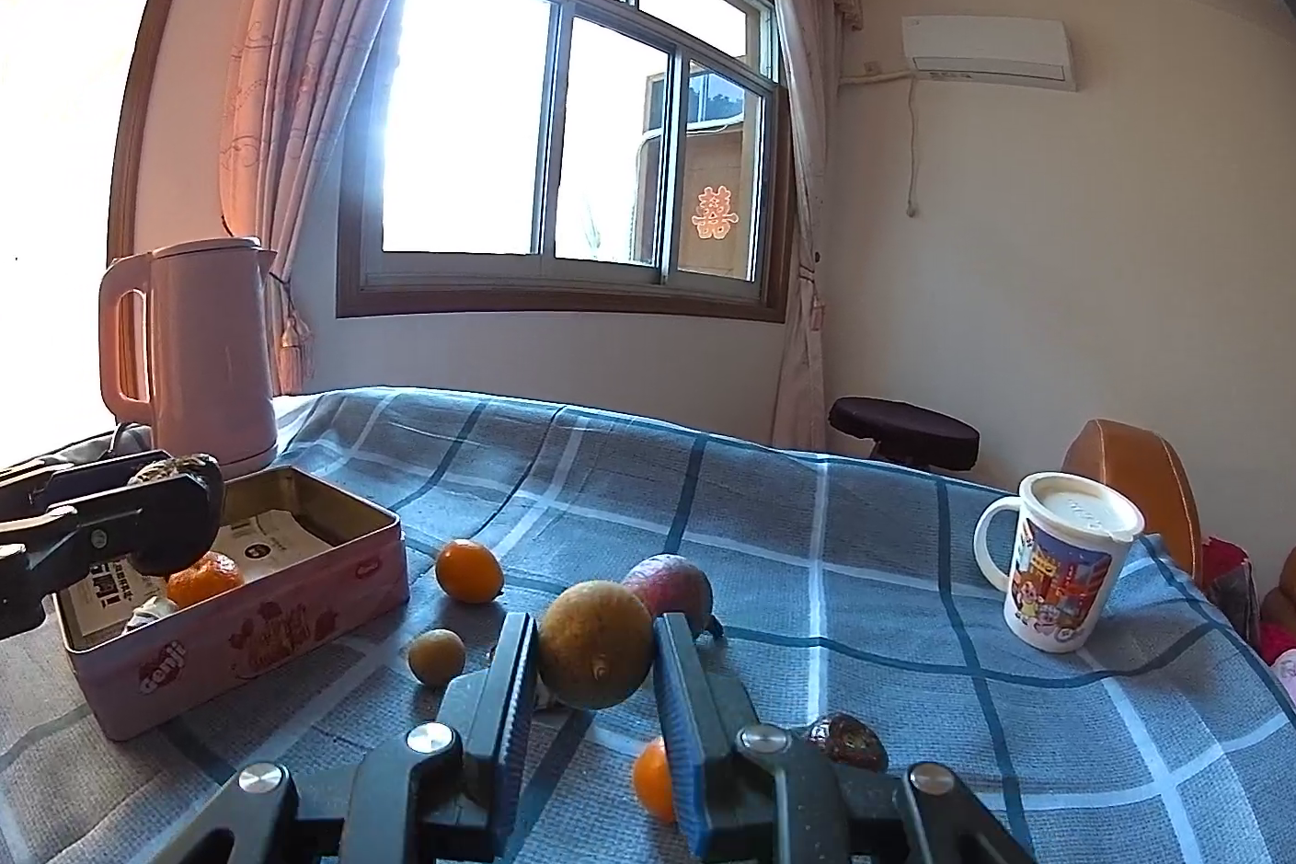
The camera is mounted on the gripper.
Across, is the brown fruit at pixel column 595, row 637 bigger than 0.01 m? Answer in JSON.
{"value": true}
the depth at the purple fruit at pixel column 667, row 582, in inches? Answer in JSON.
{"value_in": 10.8}
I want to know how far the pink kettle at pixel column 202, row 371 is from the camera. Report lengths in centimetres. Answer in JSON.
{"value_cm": 44.0}
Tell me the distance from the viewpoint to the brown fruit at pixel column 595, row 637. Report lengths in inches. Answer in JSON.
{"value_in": 4.3}
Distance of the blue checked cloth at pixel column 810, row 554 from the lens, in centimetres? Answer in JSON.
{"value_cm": 39.4}
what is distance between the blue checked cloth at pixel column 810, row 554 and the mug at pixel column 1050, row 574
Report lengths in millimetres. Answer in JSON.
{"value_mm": 181}
